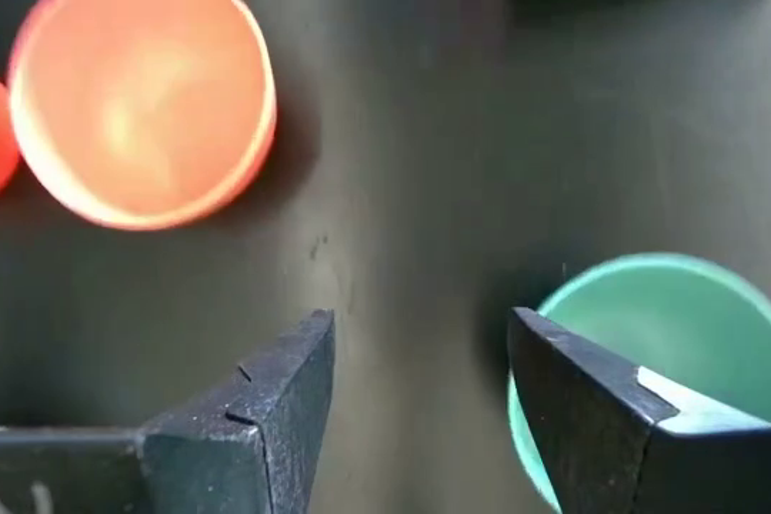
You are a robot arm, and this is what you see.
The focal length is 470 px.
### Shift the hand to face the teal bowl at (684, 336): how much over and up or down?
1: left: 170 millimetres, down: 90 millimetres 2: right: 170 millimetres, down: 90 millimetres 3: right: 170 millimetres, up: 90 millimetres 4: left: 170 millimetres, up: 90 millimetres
2

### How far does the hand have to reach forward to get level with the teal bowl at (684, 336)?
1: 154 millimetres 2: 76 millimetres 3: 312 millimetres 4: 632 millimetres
1

